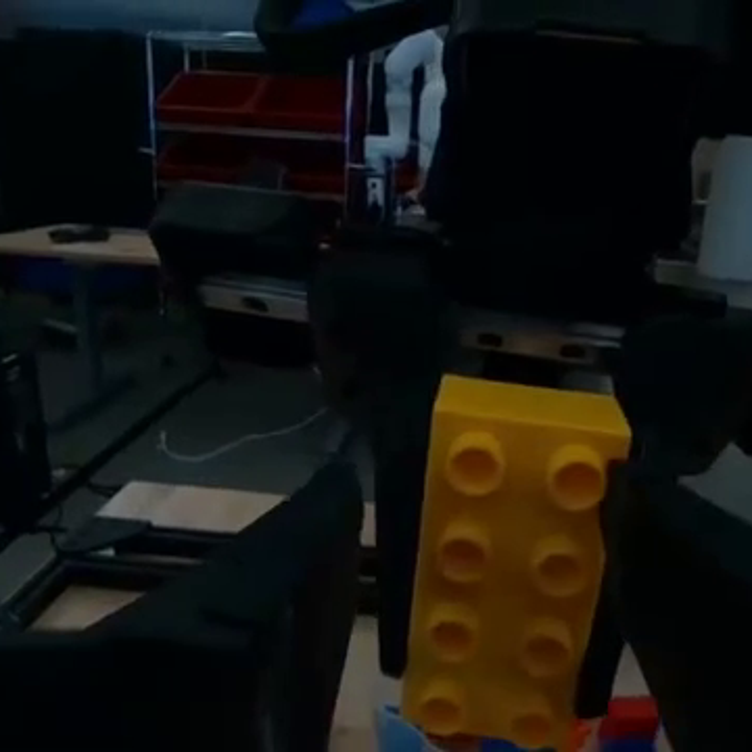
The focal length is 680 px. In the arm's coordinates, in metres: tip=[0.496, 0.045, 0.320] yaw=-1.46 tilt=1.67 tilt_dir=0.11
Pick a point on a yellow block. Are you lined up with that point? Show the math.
Yellow block: at (523, 441)
Going straight down, the gripper lands at: (484, 571)
Offset right in the image ≈ 0.004 m
Offset up in the image ≈ -0.003 m
Image right, in the arm's axes = (cos(yaw), sin(yaw)) = (cos(-1.46), sin(-1.46)) = (0.111, -0.994)
Image up, in the arm's axes = (-sin(yaw), cos(yaw)) = (0.994, 0.111)
Move = offset right * image right + offset up * image up = 0.004 * (0.111, -0.994) + (-0.003) * (0.994, 0.111) = (-0.003, -0.004) m
New position = tip + move = (0.496, 0.045) + (-0.003, -0.004) = (0.493, 0.041) m
Length of the move = sqrt((-0.003)^2 + (-0.004)^2) = 0.005 m
Lined up (within 0.02 m)? 0.005 < 0.02, so yes
